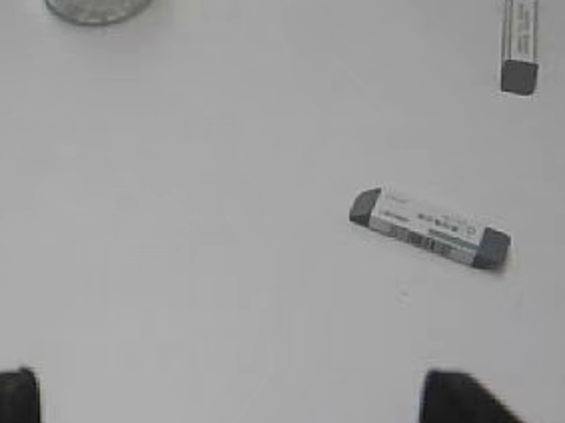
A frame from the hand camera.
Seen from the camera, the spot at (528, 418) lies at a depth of 14.6 in.
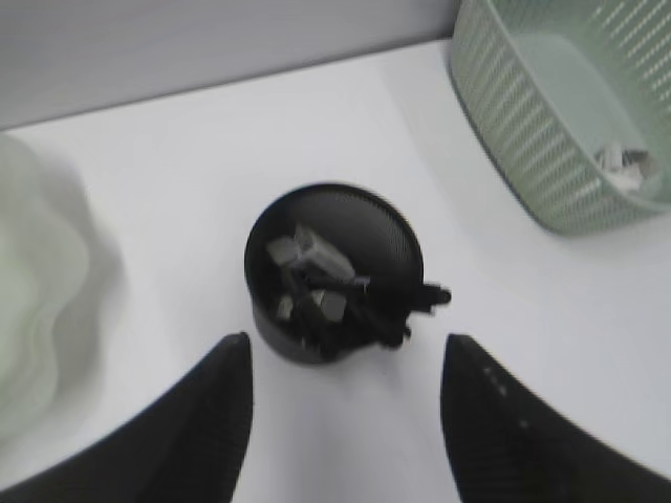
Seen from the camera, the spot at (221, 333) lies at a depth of 12.3 in.
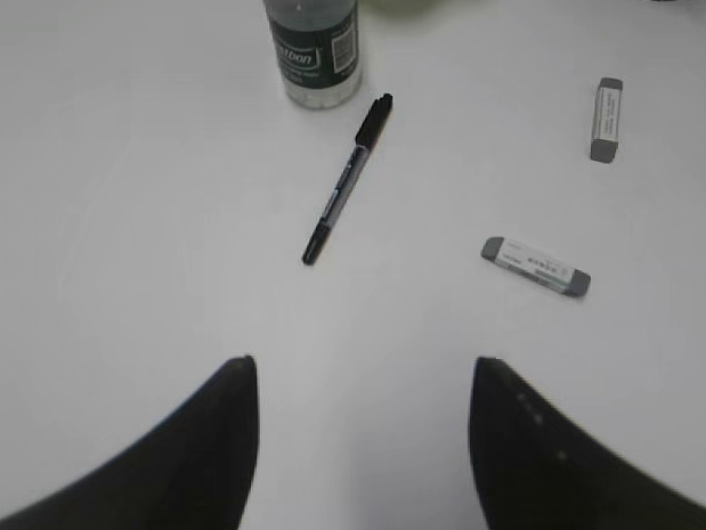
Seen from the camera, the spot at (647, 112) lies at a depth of 15.7 in.
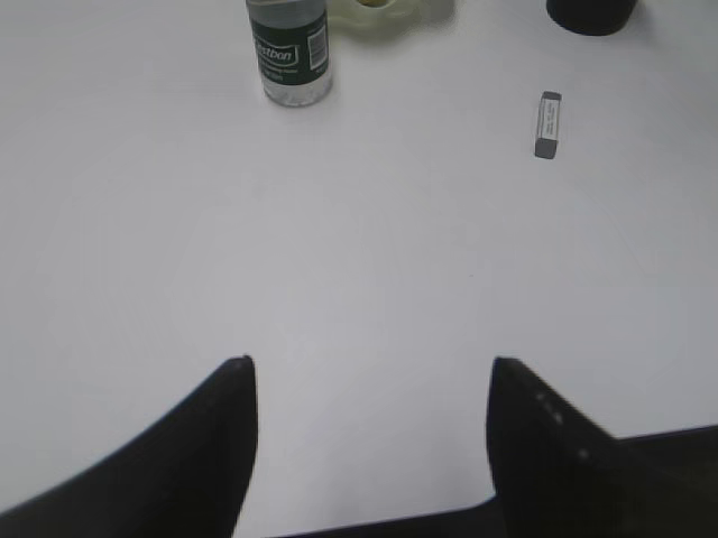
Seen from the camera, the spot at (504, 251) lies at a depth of 15.3 in.
